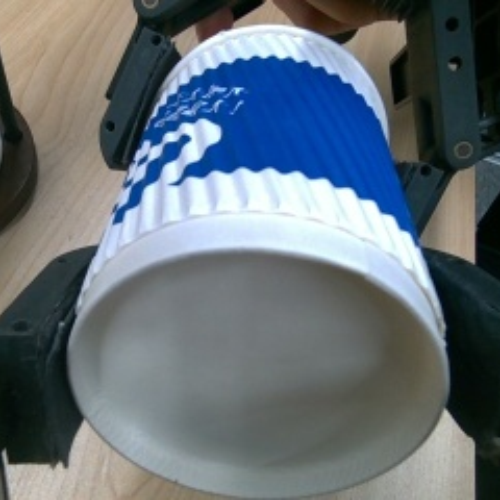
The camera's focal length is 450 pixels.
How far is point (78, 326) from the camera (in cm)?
6.6
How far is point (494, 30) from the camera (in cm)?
12.7
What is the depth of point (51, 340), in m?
0.070
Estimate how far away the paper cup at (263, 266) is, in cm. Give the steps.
True span ≈ 5.3 cm
Opposite edges: (77, 319), (411, 224)
Span in the image = √((411 - 77)² + (319 - 224)²) = 347 px
Distance from the camera = focal length × true span / span in the image = 450 × 5.3 / 347 = 6.9 cm
